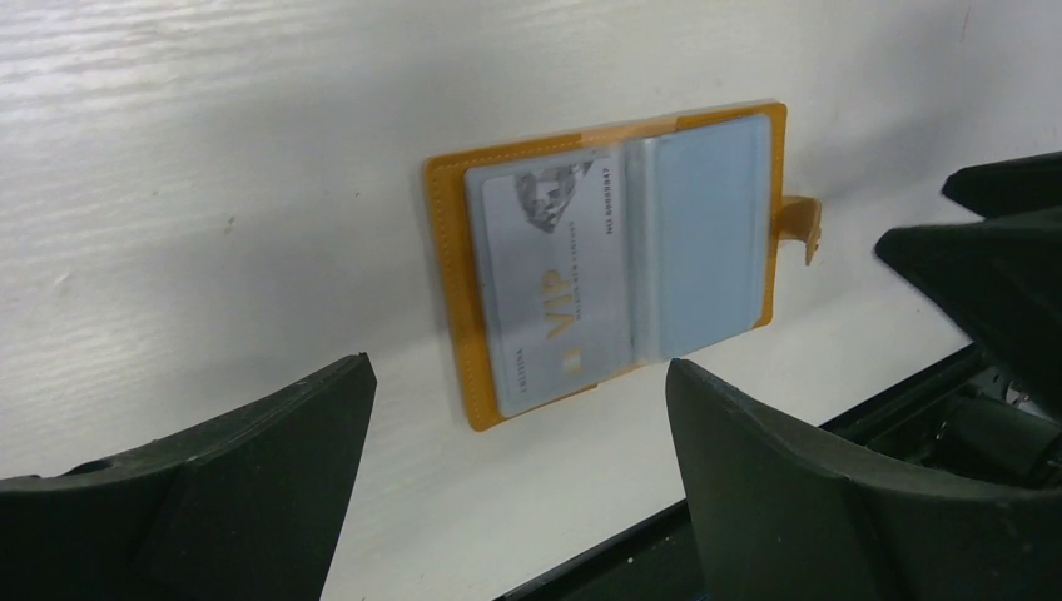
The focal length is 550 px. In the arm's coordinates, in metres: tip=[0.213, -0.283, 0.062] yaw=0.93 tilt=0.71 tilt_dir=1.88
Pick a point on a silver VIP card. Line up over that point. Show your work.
Silver VIP card: at (547, 200)
Where the gripper would land: (464, 313)
Error right in the image ≈ 0.031 m
Error up in the image ≈ 0.038 m
Image right, in the arm's axes = (cos(yaw), sin(yaw)) = (cos(0.93), sin(0.93)) = (0.598, 0.802)
Image up, in the arm's axes = (-sin(yaw), cos(yaw)) = (-0.802, 0.598)
Move = error right × image right + error up × image up = 0.031 × (0.598, 0.802) + 0.038 × (-0.802, 0.598) = (-0.012, 0.048) m
New position = tip + move = (0.213, -0.283) + (-0.012, 0.048) = (0.201, -0.235) m
Length of the move = √((-0.012)² + 0.048²) = 0.049 m
Lined up before the move (within 0.02 m)? 0.049 ≥ 0.02, so no
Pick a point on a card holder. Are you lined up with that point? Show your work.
Card holder: at (610, 228)
Where the gripper would land: (464, 313)
Error right in the image ≈ 0.057 m
Error up in the image ≈ 0.025 m
Image right, in the arm's axes = (cos(yaw), sin(yaw)) = (cos(0.93), sin(0.93)) = (0.598, 0.802)
Image up, in the arm's axes = (-sin(yaw), cos(yaw)) = (-0.802, 0.598)
Move = error right × image right + error up × image up = 0.057 × (0.598, 0.802) + 0.025 × (-0.802, 0.598) = (0.014, 0.061) m
New position = tip + move = (0.213, -0.283) + (0.014, 0.061) = (0.227, -0.222) m
Length of the move = √(0.014² + 0.061²) = 0.063 m
Lined up (within 0.02 m)? 0.063 ≥ 0.02, so no
